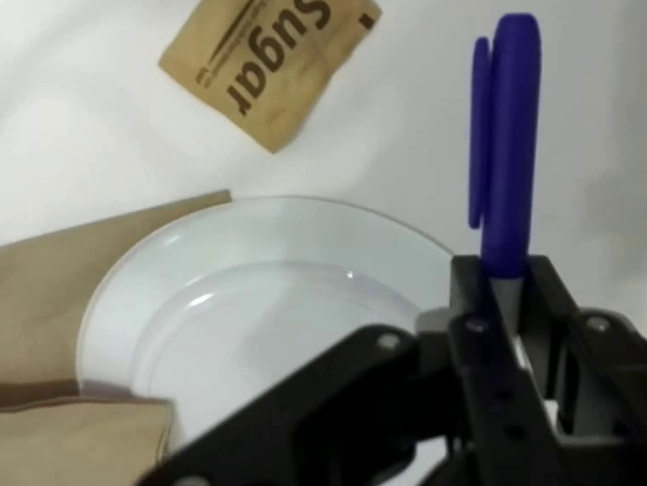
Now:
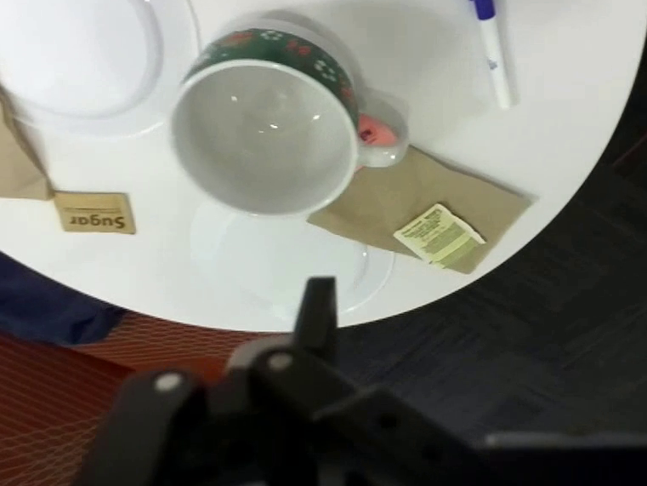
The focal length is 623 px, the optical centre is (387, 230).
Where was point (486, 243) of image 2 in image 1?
out of view
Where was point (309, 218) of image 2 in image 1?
out of view
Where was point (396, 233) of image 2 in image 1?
out of view
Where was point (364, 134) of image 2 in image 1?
out of view
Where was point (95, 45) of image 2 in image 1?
hidden
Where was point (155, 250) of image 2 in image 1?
out of view
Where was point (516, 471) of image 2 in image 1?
on the gripper
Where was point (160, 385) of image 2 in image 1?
on the gripper
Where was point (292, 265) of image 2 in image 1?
out of view
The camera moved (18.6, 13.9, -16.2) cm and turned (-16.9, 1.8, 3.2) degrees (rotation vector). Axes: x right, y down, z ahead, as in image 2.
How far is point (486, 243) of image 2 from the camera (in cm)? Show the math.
In image 1: out of view, so can't triangulate
Estimated depth ≈ 55.5 cm
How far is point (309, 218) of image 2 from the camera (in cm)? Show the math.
In image 1: out of view, so can't triangulate
Estimated depth ≈ 53.2 cm
